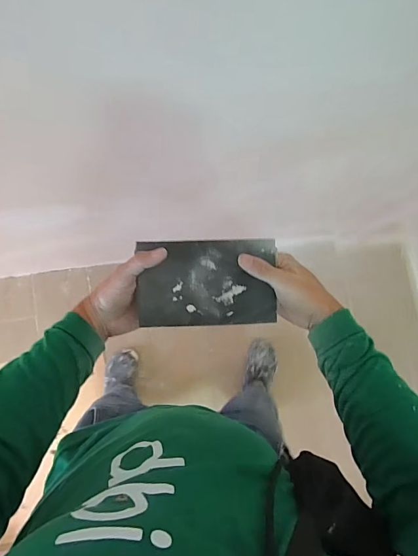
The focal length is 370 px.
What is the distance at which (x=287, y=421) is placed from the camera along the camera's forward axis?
4.538 feet

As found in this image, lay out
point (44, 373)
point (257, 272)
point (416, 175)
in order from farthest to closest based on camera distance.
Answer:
point (416, 175), point (257, 272), point (44, 373)

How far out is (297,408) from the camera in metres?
1.364

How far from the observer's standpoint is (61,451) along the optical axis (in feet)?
1.662

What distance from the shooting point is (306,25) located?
963 millimetres

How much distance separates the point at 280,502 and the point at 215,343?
1152mm

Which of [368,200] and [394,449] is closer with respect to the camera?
[394,449]

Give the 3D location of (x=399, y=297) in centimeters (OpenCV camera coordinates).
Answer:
(81.2, 8.2, 156.6)

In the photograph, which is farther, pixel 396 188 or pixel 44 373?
pixel 396 188

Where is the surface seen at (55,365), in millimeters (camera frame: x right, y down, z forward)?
(-170, 97, 406)

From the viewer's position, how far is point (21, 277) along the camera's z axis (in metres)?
1.407

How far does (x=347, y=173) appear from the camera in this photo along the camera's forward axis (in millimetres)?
1359

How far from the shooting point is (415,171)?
1320 millimetres

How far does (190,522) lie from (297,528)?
4.08 inches

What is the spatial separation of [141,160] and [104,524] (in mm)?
1041

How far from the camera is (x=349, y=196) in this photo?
4.628ft

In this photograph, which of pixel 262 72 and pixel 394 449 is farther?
pixel 262 72

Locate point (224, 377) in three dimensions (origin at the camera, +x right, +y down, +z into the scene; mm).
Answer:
(61, 390, 1448)

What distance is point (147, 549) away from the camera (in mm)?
206

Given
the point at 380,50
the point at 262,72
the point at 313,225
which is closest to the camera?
the point at 262,72

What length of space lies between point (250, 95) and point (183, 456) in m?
1.029

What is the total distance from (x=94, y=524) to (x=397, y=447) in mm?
325

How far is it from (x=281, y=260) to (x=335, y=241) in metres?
1.104
